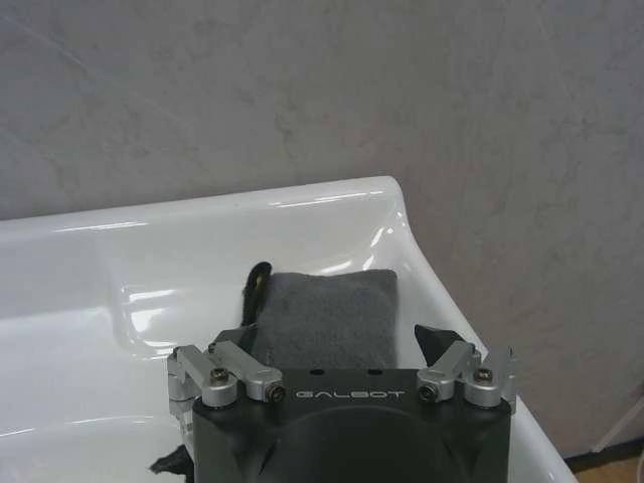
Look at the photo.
- Distance of the spot at <549, 44> from the lens in m? Digits only.
= 0.295
- How far off is the spot at <537, 197> from the spot at <434, 225> in m? Digits only.
= 0.110
- depth of the spot at <41, 424>
[m] Digits only.
= 0.232
